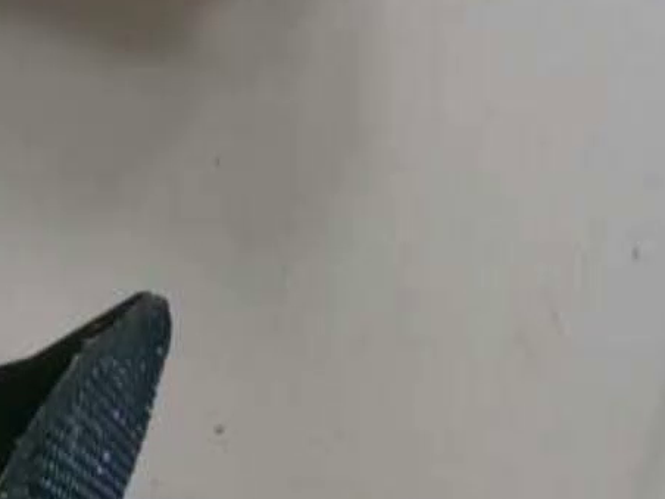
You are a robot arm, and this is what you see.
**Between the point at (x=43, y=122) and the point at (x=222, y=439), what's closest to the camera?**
the point at (x=43, y=122)

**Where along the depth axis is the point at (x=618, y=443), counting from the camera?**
18.6 in

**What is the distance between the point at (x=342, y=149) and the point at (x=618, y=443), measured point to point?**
9.7 in

